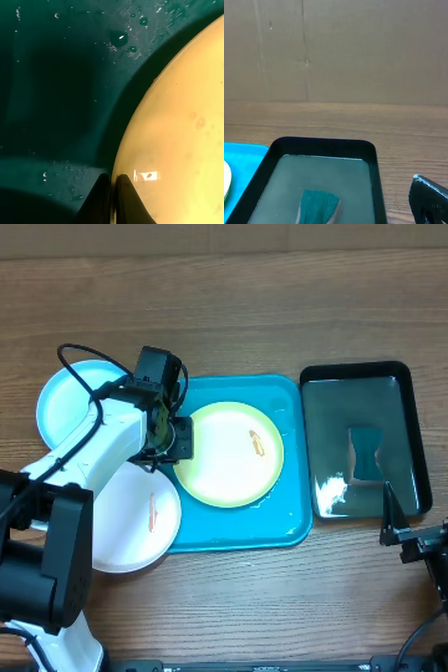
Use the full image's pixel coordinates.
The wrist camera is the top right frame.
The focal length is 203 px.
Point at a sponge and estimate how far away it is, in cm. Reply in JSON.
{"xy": [318, 204], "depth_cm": 26.4}
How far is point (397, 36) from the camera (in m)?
0.53
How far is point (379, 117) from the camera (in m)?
0.53
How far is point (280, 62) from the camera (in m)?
0.62
